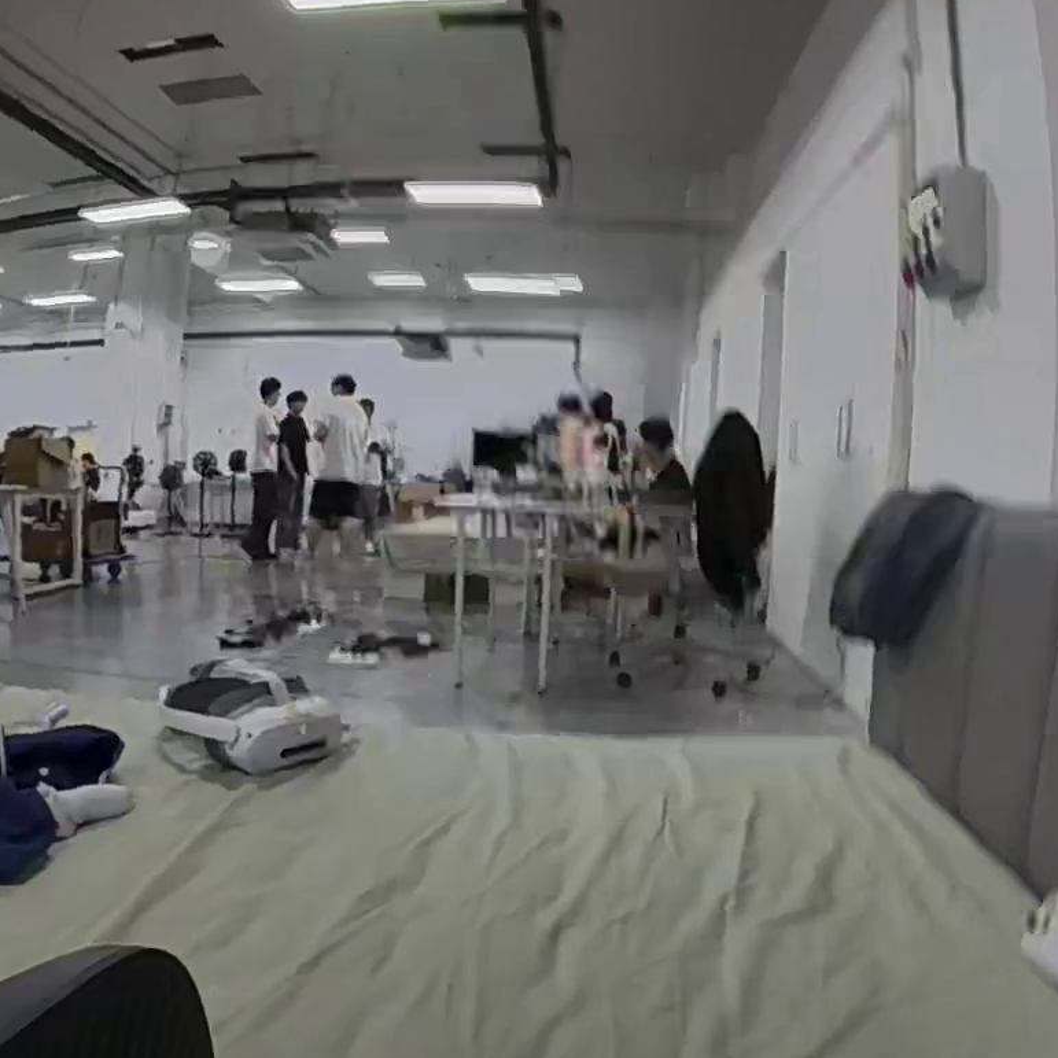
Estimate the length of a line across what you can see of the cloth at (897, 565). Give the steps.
True span ≈ 22.1 cm
Edge pixels: (858, 637), (939, 490)
Span in pixels = sqrt((939 - 858)^2 + (637 - 490)^2) = 168 px
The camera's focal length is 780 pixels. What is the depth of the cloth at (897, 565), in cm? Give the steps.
Depth = focal length * true span / span in pixels = 780 * 22.1 / 168 = 102.6 cm
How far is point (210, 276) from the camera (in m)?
5.95
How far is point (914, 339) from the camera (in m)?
2.58
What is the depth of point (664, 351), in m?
6.32
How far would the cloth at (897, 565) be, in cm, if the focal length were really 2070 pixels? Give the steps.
Depth = focal length * true span / span in pixels = 2070 * 22.1 / 168 = 272.3 cm
